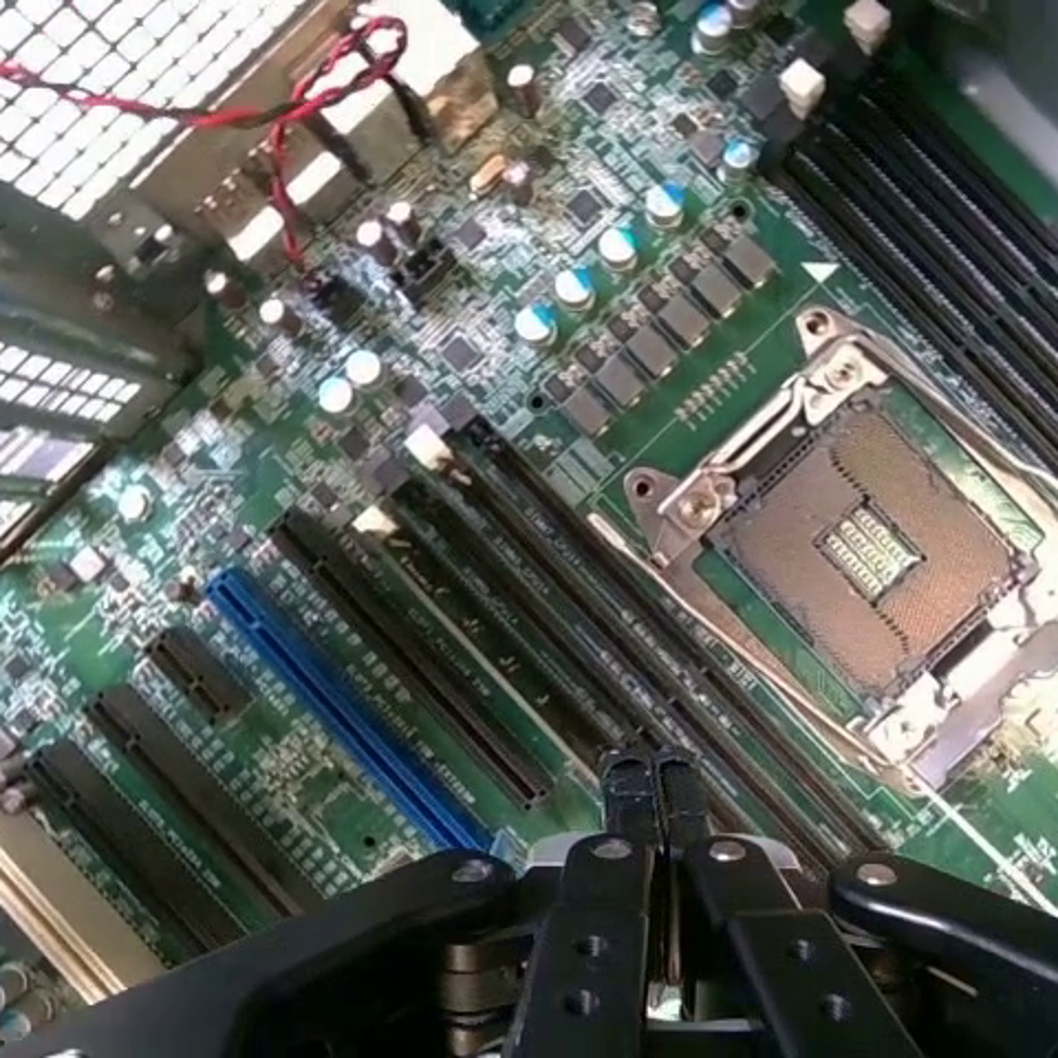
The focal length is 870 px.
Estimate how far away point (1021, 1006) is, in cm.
8.6
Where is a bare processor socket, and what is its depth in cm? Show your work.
Position in the image: (862, 541)
Endpoints: (777, 456), (954, 643)
Size in the image = sqrt((954 - 777)**2 + (643 - 456)**2) = 257 px
Actual size ~ 5.9 cm
Distance from the camera = focal length * actual size / size in the image = 870 * 5.9 / 257 = 20.0 cm
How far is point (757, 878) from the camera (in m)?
0.105
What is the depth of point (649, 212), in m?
0.200
